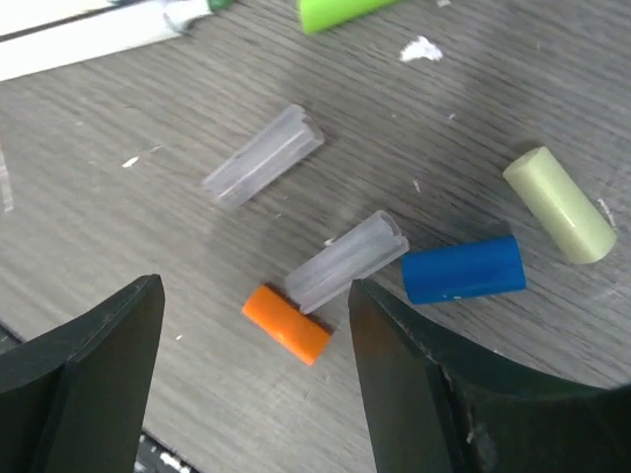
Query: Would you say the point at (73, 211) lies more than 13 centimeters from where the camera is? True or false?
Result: True
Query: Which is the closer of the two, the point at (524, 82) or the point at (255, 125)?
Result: The point at (524, 82)
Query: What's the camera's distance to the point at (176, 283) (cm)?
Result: 18.8 centimeters
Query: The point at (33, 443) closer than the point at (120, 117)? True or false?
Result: True
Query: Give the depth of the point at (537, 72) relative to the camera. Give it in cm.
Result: 13.2 centimeters
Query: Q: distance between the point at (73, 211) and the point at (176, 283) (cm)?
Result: 5.3 centimeters
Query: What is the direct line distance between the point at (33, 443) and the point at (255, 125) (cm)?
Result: 11.6 centimeters
